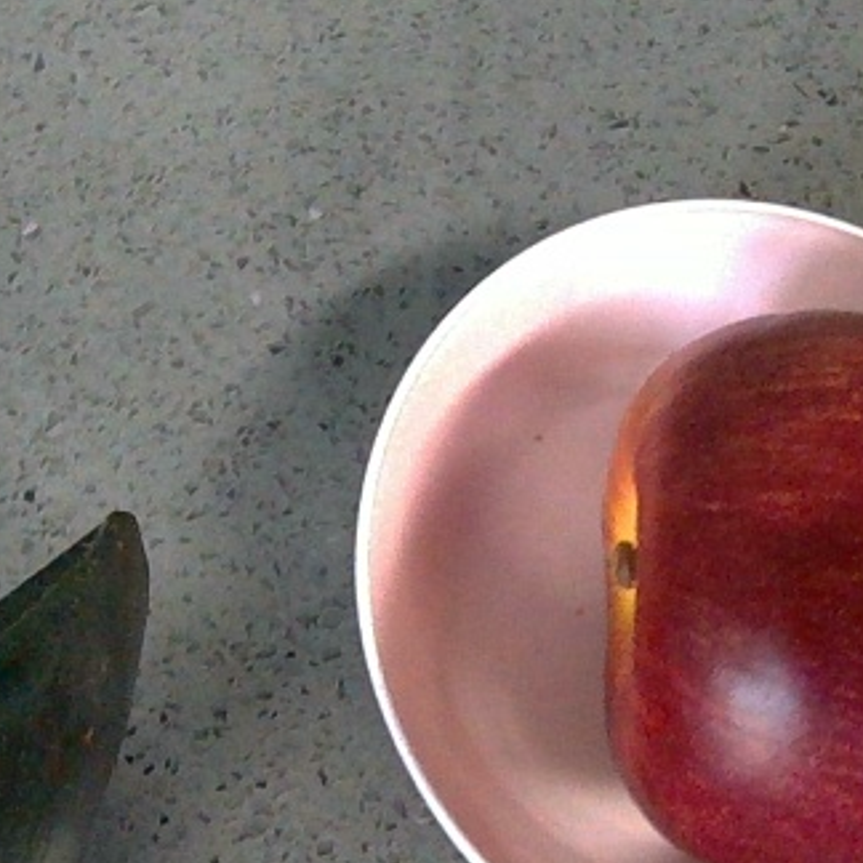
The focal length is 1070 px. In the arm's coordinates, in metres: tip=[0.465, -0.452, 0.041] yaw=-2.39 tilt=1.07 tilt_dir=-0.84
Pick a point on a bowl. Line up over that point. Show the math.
Bowl: pixel (478, 520)
Where the gripper would land: (479, 740)
Gap right in the picture ≈ -0.001 m
Gap up in the picture ≈ 0.037 m
Picture right, in the arm's axes = (cos(yaw), sin(yaw)) = (cos(-2.39), sin(-2.39)) = (-0.731, -0.683)
Picture up, in the arm's axes = (-sin(yaw), cos(yaw)) = (0.683, -0.731)
Move = gap right × picture right + gap up × picture up = -0.001 × (-0.731, -0.683) + 0.037 × (0.683, -0.731) = (0.026, -0.026) m
Target = tip + move = (0.465, -0.452) + (0.026, -0.026) = (0.491, -0.478) m
Distance to move = √(0.026² + (-0.026)²) = 0.037 m
Lined up to begin with (within 0.02 m)? 0.037 ≥ 0.02, so no
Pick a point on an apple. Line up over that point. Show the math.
Apple: pixel (827, 472)
Where the gripper would land: (479, 740)
Gap right in the picture ≈ 0.035 m
Gap up in the picture ≈ 0.017 m
Picture right, in the arm's axes = (cos(yaw), sin(yaw)) = (cos(-2.39), sin(-2.39)) = (-0.731, -0.683)
Picture up, in the arm's axes = (-sin(yaw), cos(yaw)) = (0.683, -0.731)
Move = gap right × picture right + gap up × picture up = 0.035 × (-0.731, -0.683) + 0.017 × (0.683, -0.731) = (-0.014, -0.036) m
Target = tip + move = (0.465, -0.452) + (-0.014, -0.036) = (0.451, -0.488) m
Distance to move = √((-0.014)² + (-0.036)²) = 0.039 m
Lined up to begin with (within 0.02 m)? 0.039 ≥ 0.02, so no
